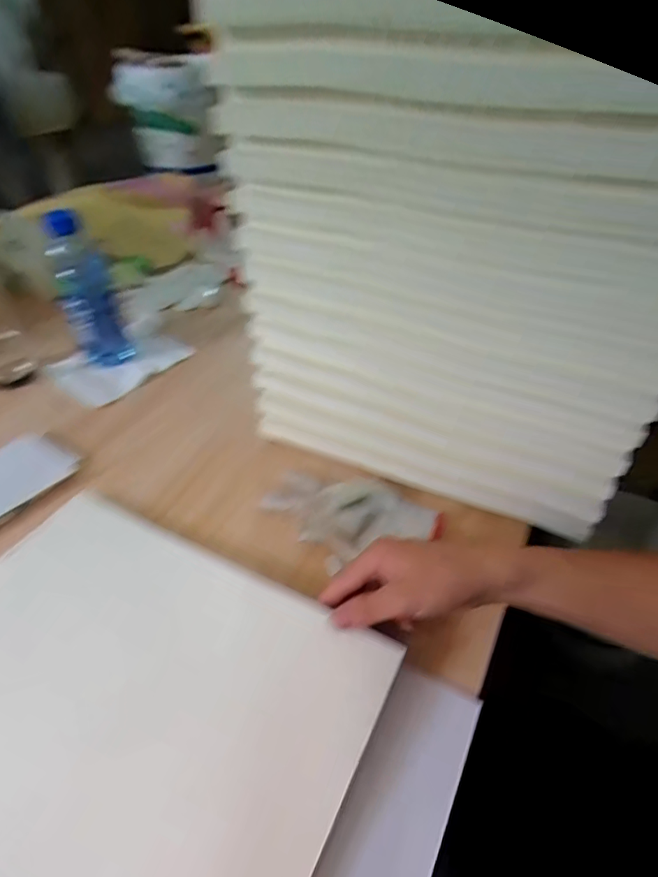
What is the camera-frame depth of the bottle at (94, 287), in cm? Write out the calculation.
Edges: (59, 208), (112, 367)
True size across the view ≈ 22.6 cm
Size in pixels = √((112 − 59)² + (367 − 208)²) = 168 px
Focal length ≈ 490 px
Depth = focal length × true size ÷ size in pixels = 490 × 22.6 ÷ 168 = 65.9 cm
